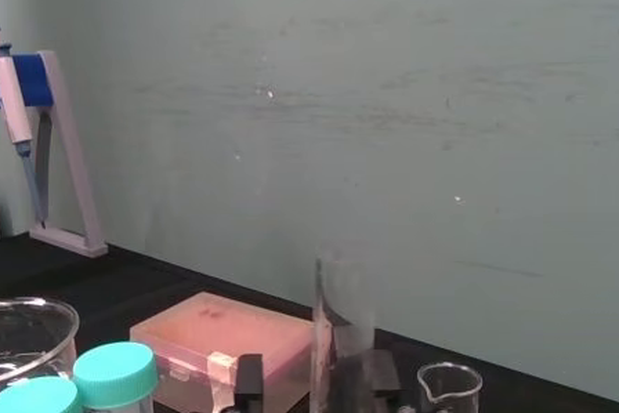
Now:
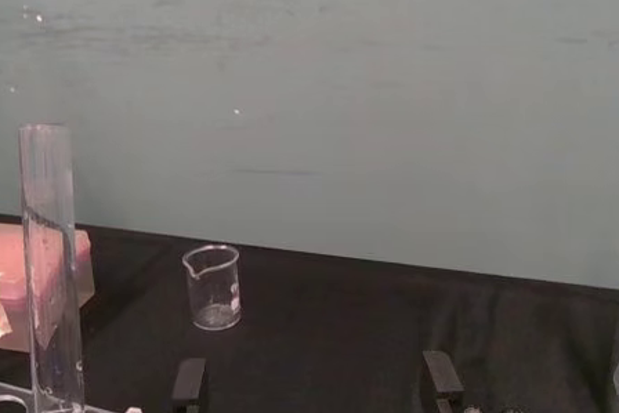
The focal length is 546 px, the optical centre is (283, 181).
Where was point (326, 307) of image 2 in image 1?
out of view
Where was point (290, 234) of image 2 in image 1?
[507, 340]
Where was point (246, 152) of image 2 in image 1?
[465, 243]
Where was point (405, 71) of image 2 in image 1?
out of view
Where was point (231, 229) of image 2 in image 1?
[438, 323]
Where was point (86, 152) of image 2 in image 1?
[297, 223]
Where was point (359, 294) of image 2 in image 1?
out of view
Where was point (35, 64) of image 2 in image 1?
[261, 136]
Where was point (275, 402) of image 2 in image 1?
out of view
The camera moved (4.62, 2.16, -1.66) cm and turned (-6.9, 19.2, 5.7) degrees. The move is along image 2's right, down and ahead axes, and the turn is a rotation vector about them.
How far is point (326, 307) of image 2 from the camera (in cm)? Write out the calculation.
Same point in image 1: out of view, so can't triangulate
Depth ≈ 40.6 cm
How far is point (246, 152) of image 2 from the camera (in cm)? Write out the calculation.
Same point in image 1: (465, 243)
Lens distortion: small
With the camera's turn undone = (465, 243) rotated by (6.9, -19.2, -5.7) degrees = (277, 167)
Parallax in x = 277 - 246 = 31 px
Pixels from centre = 277 - 283 = -6 px
Depth = (focal length · move right - pixels from centre · move ahead) / parallax = (546 · 4.62 - (-6) · (-1.66)) / 31 = (2522.52 - 9.96) / 31 = 2512.56 / 31 = 81.1 cm
